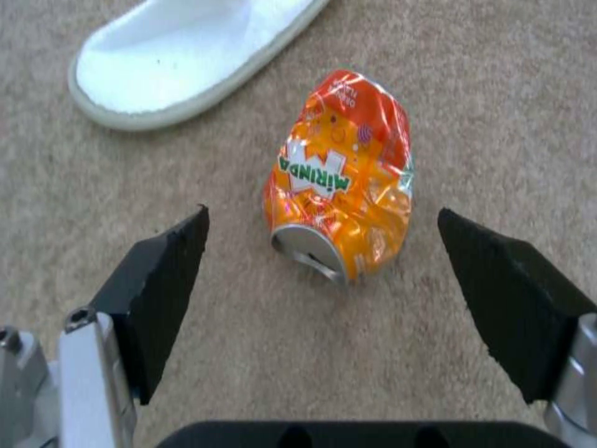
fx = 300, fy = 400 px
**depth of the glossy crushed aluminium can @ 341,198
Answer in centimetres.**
about 17.9cm

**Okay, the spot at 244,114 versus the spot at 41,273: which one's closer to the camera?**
the spot at 41,273

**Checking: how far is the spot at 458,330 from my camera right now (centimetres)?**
about 19.4cm

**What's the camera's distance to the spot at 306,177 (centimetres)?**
about 18.5cm

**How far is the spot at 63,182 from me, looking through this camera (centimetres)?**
about 22.7cm

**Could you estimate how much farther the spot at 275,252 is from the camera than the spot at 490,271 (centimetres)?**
about 11.7cm

